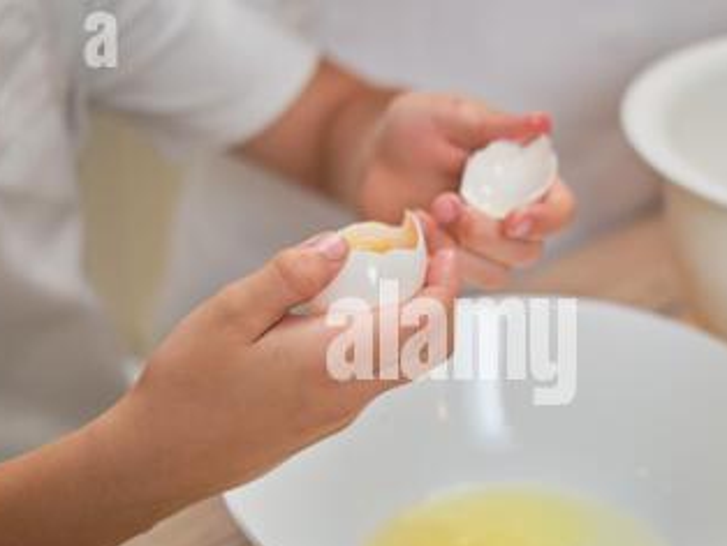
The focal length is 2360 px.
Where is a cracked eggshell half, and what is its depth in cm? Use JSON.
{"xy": [378, 264], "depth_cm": 76.1}
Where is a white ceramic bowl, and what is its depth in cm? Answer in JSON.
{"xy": [593, 445], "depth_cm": 91.6}
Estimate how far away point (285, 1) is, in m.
1.115
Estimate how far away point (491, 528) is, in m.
0.877
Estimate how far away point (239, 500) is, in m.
0.821
